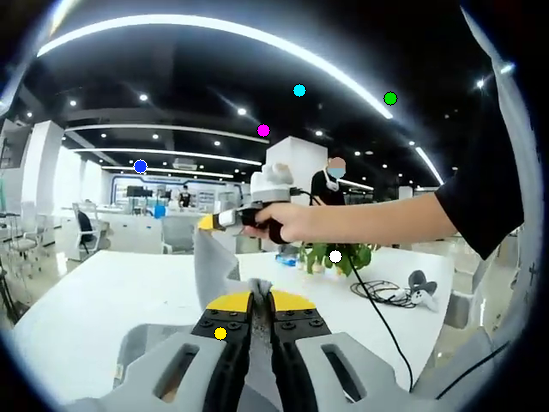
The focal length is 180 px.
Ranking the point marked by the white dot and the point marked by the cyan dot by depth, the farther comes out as the point marked by the cyan dot.
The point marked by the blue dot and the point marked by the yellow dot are 21.8 ft apart.
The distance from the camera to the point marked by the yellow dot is 0.2 ft.
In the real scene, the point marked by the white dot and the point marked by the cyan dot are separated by 9.0 ft, point to point.
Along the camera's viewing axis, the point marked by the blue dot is 16.1 ft out.
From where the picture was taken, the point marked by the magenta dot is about 12.5 ft away.
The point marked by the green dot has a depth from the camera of 6.7 ft.
